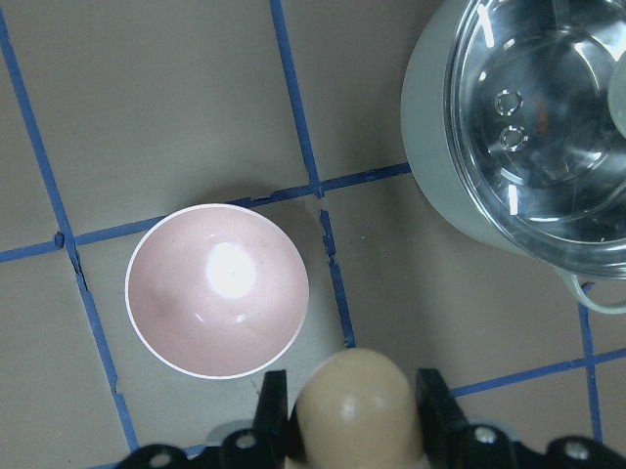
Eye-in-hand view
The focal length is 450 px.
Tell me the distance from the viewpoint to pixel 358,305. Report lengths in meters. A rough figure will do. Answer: 0.45 m
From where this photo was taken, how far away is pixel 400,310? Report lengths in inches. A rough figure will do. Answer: 18 in
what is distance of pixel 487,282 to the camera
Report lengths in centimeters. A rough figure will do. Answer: 45 cm
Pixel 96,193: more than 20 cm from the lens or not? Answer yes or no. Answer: yes
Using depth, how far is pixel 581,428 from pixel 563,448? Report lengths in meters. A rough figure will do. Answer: 0.47 m
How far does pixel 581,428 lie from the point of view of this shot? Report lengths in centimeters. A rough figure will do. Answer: 48 cm
